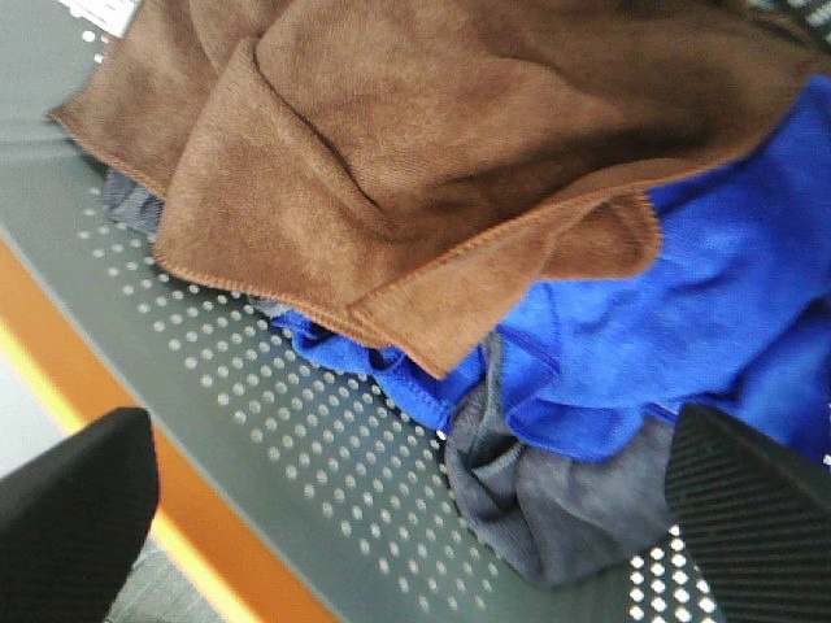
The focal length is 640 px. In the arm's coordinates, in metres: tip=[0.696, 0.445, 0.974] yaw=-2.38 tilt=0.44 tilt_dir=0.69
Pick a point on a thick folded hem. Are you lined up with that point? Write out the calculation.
Thick folded hem: pixel (545, 234)
Going straight down, the gripper lands at: (576, 248)
Offset right in the image ~ -0.008 m
Offset up in the image ~ 0.010 m
Image right, in the arm's axes = (cos(yaw), sin(yaw)) = (cos(-2.38), sin(-2.38)) = (-0.724, -0.690)
Image up, in the arm's axes = (-sin(yaw), cos(yaw)) = (0.690, -0.724)
Move = offset right * image right + offset up * image up = -0.008 * (-0.724, -0.690) + 0.010 * (0.690, -0.724) = (0.013, -0.002) m
New position = tip + move = (0.696, 0.445) + (0.013, -0.002) = (0.709, 0.443) m
Distance to move = sqrt(0.013**2 + (-0.002)**2) = 0.013 m
Lined up (within 0.02 m)? 0.013 < 0.02, so yes
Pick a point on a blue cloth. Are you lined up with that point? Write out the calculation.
Blue cloth: pixel (727, 286)
Going straight down, the gripper lands at: (576, 248)
Offset right in the image ~ 0.056 m
Offset up in the image ~ -0.009 m
Image right, in the arm's axes = (cos(yaw), sin(yaw)) = (cos(-2.38), sin(-2.38)) = (-0.724, -0.690)
Image up, in the arm's axes = (-sin(yaw), cos(yaw)) = (0.690, -0.724)
Move = offset right * image right + offset up * image up = 0.056 * (-0.724, -0.690) + (-0.009) * (0.690, -0.724) = (-0.047, -0.032) m
New position = tip + move = (0.696, 0.445) + (-0.047, -0.032) = (0.649, 0.413) m
Distance to move = sqrt((-0.047)**2 + (-0.032)**2) = 0.057 m
Lined up (within 0.02 m)? 0.057 >= 0.02, so no
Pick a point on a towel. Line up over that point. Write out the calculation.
Towel: pixel (429, 142)
Going straight down, the gripper lands at: (576, 248)
Offset right in the image ~ -0.055 m
Offset up in the image ~ 0.040 m
Image right, in the arm's axes = (cos(yaw), sin(yaw)) = (cos(-2.38), sin(-2.38)) = (-0.724, -0.690)
Image up, in the arm's axes = (-sin(yaw), cos(yaw)) = (0.690, -0.724)
Move = offset right * image right + offset up * image up = -0.055 * (-0.724, -0.690) + 0.040 * (0.690, -0.724) = (0.067, 0.009) m
New position = tip + move = (0.696, 0.445) + (0.067, 0.009) = (0.763, 0.454) m
Distance to move = sqrt(0.067**2 + 0.009**2) = 0.068 m
Already lined up (within 0.02 m)? 0.068 >= 0.02, so no
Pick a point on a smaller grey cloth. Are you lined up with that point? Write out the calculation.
Smaller grey cloth: pixel (545, 506)
Going straight down, the gripper lands at: (576, 248)
Offset right in the image ~ 0.000 m
Offset up in the image ~ -0.119 m
Image right, in the arm's axes = (cos(yaw), sin(yaw)) = (cos(-2.38), sin(-2.38)) = (-0.724, -0.690)
Image up, in the arm's axes = (-sin(yaw), cos(yaw)) = (0.690, -0.724)
Move = offset right * image right + offset up * image up = 0.000 * (-0.724, -0.690) + (-0.119) * (0.690, -0.724) = (-0.082, 0.086) m
New position = tip + move = (0.696, 0.445) + (-0.082, 0.086) = (0.614, 0.531) m
Distance to move = sqrt((-0.082)**2 + 0.086**2) = 0.119 m
Lined up (within 0.02 m)? 0.119 >= 0.02, so no
